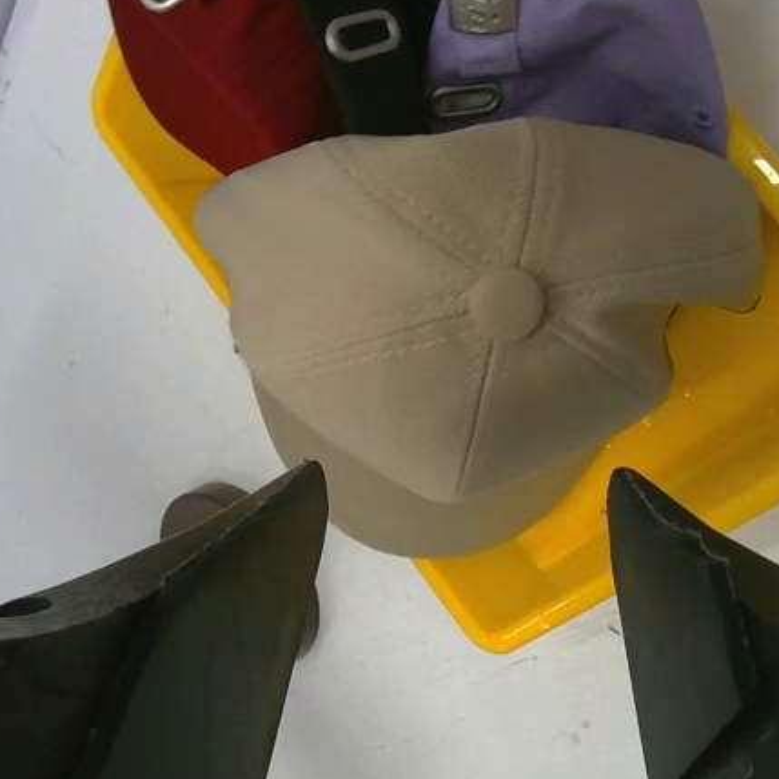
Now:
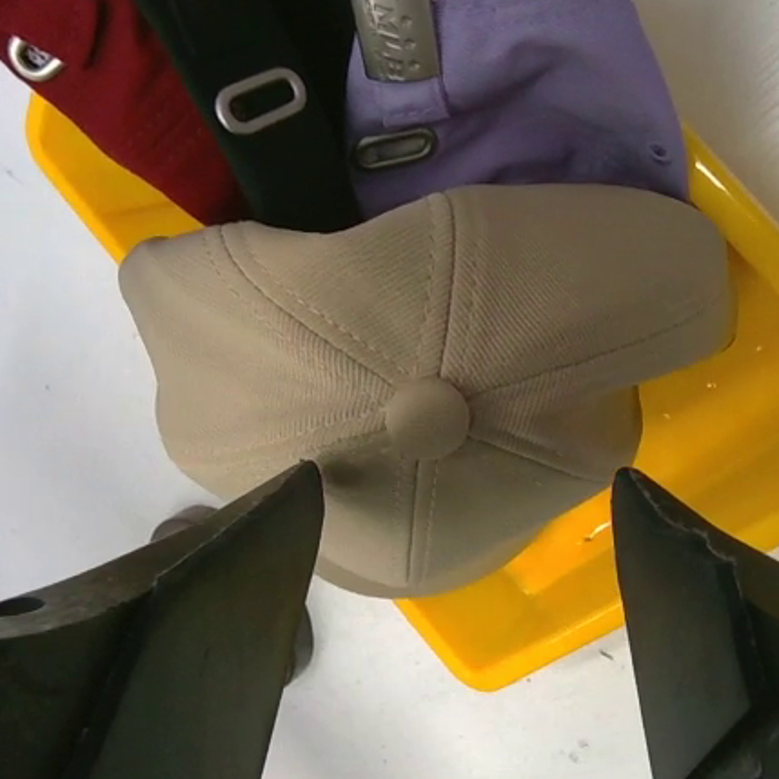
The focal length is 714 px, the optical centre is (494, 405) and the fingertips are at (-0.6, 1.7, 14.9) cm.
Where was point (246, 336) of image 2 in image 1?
[343, 228]
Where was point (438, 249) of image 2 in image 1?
[524, 156]
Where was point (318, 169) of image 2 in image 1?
[403, 104]
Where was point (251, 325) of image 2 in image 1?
[351, 217]
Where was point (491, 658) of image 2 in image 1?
[505, 620]
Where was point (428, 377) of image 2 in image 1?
[509, 266]
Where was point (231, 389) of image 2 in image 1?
[323, 280]
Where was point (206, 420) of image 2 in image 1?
[295, 313]
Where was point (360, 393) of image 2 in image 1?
[446, 279]
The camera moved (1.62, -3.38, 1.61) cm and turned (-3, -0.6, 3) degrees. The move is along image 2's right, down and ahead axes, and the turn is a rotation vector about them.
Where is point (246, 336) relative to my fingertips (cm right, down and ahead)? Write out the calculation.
Match in image 1: (343, 228)
Lens distortion: small
Without the rotation = (343, 228) rotated by (3, 0.6, -3) degrees = (339, 196)
Parallax in y = 196 − 336 = -140 px
Pixels from centre = 196 − 405 = -209 px
Depth = (focal length × move down − pixels from centre × move ahead) / parallax = (714 × (-3.38) − (-209) × 1.61) / (-140) = (-2413.32 − (-336.49)) / (-140) = -2076.83 / (-140) = 14.8 cm
Right of the camera = (x − centre x) × depth / focal length = (246 − 494) × 14.8 / 714 = -5.1 cm
Down from the camera = (y − centre y) × depth / focal length = (336 − 405) × 14.8 / 714 = -1.4 cm
Offset = (right, down, depth) − fingertips = (-5.1, -1.4, 14.8) − (-0.6, 1.7, 14.9) = (-4.5, -3.1, -0.1) cm
Would closing now pinch that exact spot? no
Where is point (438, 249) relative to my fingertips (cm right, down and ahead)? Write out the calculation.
Match in image 1: (524, 156)
Lens distortion: small
Without the rotation = (524, 156) rotated by (3, 0.6, -3) degrees = (518, 112)
Parallax in y = 112 − 249 = -137 px
Pixels from centre = 112 − 405 = -293 px
Depth = (focal length × move down − pixels from centre × move ahead) / parallax = (714 × (-3.38) − (-293) × 1.61) / (-137) = (-2413.32 − (-471.73)) / (-137) = -1941.59 / (-137) = 14.2 cm
Right of the camera = (x − centre x) × depth / focal length = (438 − 494) × 14.2 / 714 = -1.1 cm
Down from the camera = (y − centre y) × depth / focal length = (249 − 405) × 14.2 / 714 = -3.1 cm
Offset = (right, down, depth) − fingertips = (-1.1, -3.1, 14.2) − (-0.6, 1.7, 14.9) = (-0.5, -4.8, -0.7) cm
Would closing now pinch that exact spot? no
